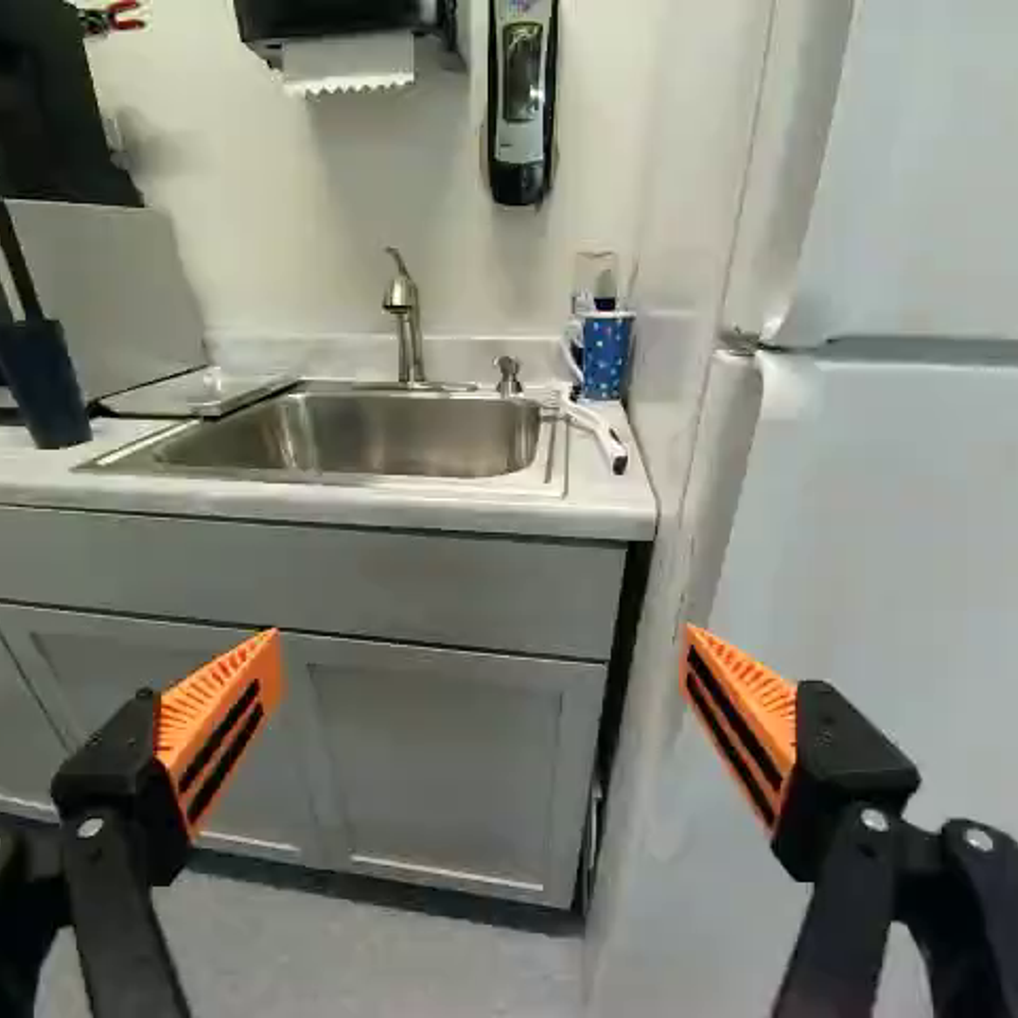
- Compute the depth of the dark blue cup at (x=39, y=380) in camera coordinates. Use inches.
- That's 25.9 in.
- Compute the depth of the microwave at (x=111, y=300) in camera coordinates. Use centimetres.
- Around 84.8 cm.
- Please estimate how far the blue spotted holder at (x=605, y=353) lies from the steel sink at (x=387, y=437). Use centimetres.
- Just about 43.2 cm.
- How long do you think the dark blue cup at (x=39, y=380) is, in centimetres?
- 16.4 cm or so.
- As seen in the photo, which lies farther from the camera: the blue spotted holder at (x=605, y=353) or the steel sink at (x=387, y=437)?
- The steel sink, I'd say.
